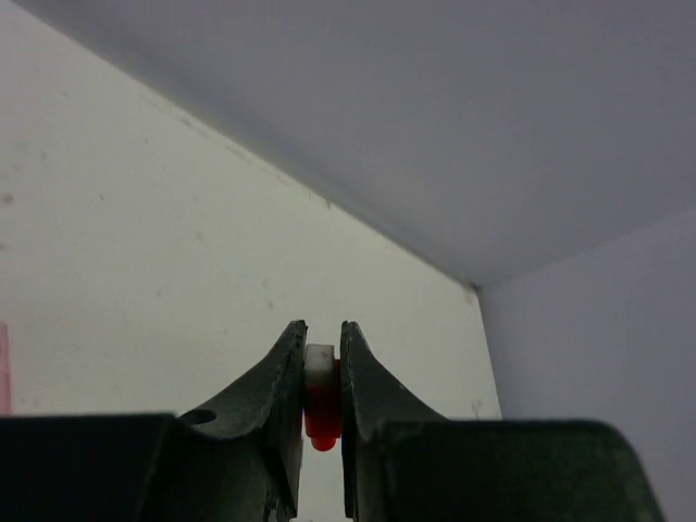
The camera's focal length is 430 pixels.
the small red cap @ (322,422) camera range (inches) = 5.2
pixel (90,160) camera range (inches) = 15.4
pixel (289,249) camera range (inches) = 21.4
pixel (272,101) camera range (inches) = 21.4
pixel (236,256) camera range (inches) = 18.7
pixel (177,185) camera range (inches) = 17.9
